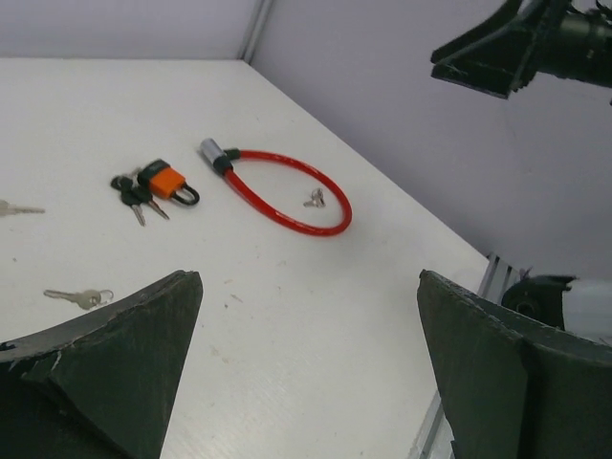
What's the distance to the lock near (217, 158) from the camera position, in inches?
approx. 20.7 in
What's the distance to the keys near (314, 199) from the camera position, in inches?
approx. 23.6 in
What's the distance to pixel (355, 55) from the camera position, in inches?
approx. 30.6 in
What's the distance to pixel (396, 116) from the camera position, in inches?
approx. 30.5 in
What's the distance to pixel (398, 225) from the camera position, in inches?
approx. 26.2 in
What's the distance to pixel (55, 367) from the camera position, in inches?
approx. 2.6 in
